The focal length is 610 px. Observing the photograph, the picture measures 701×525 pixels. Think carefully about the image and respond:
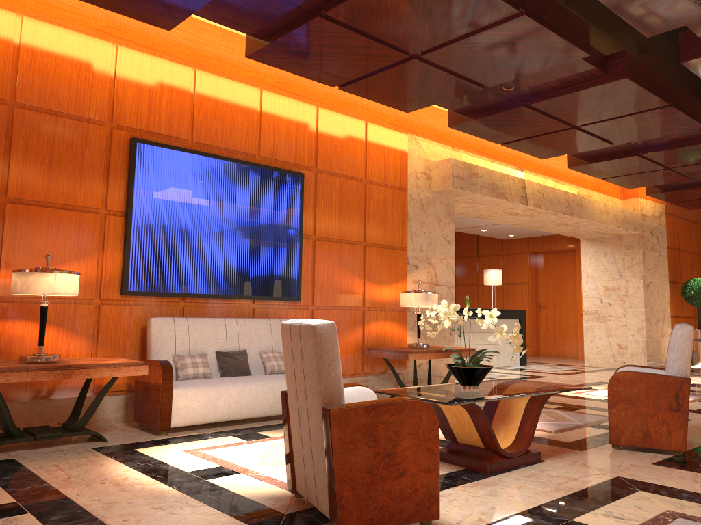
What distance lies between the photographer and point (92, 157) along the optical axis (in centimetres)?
538

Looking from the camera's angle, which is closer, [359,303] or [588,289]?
[359,303]

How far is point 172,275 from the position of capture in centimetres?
574

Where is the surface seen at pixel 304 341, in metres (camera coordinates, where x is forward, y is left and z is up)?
(2.91, 0.22, -0.50)

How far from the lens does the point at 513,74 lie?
5764 millimetres

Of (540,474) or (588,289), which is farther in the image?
(588,289)

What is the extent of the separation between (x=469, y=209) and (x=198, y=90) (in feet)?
17.2

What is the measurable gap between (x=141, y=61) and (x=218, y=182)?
134 centimetres

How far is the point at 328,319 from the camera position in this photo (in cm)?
705

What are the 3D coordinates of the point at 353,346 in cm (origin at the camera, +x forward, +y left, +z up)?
(727, -4, -130)

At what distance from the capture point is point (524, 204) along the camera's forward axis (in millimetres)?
9496

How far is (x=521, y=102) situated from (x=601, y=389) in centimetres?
439

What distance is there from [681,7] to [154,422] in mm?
5155

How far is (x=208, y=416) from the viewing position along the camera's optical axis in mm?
5119

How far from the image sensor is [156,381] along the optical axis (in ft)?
16.2

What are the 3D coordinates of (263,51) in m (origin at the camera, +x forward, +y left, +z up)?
(5.34, 0.77, 1.65)

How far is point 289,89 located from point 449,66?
2121 mm

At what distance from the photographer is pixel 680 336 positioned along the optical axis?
4.57 metres

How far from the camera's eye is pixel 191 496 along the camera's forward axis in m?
3.28

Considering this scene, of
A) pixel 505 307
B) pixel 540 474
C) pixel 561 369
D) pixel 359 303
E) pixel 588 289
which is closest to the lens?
pixel 540 474

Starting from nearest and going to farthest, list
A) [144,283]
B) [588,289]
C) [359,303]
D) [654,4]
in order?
[654,4] < [144,283] < [359,303] < [588,289]

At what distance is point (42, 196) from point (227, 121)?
2.02 m

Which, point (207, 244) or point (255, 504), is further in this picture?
point (207, 244)
